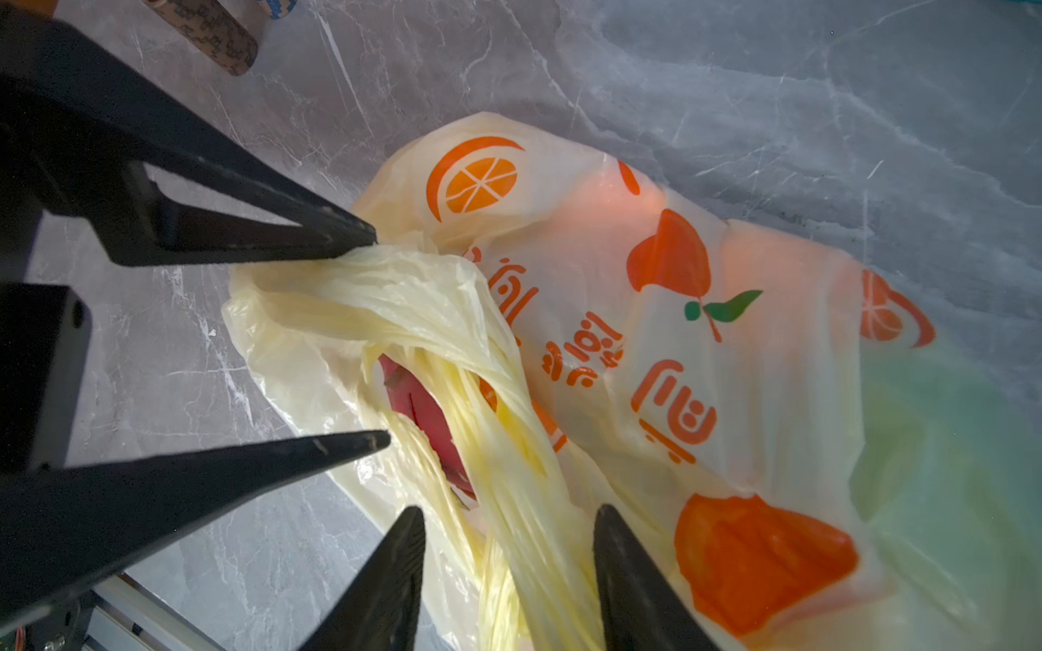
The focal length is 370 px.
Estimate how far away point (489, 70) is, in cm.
27.2
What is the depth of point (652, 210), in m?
0.160
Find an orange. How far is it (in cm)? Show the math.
Position in the image: (486, 179)
Endpoints: (447, 197), (516, 170)
Span in pixels = √((516 - 447)² + (197 - 170)²) = 74 px
True span ≈ 3.4 cm
Distance from the camera = focal length × true span / span in pixels = 370 × 3.4 / 74 = 17.0 cm
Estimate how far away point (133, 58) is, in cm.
38.5
